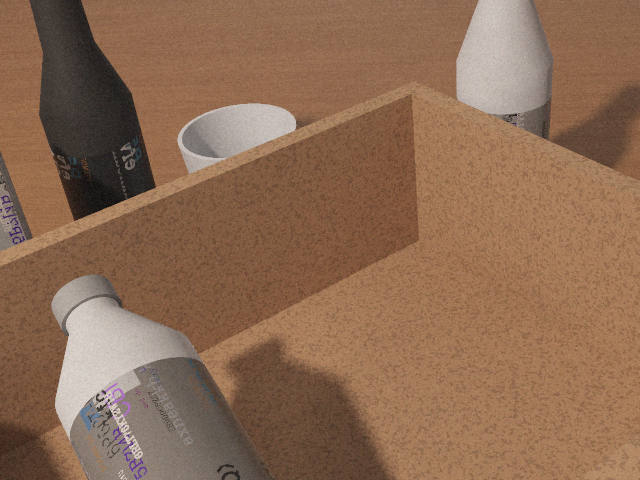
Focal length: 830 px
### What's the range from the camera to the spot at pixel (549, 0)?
97.7 centimeters

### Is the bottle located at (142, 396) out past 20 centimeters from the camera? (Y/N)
Y

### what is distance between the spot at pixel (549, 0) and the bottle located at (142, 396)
81.2 centimeters

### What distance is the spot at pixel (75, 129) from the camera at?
51.3 centimeters

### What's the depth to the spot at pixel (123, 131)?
52.9 centimeters

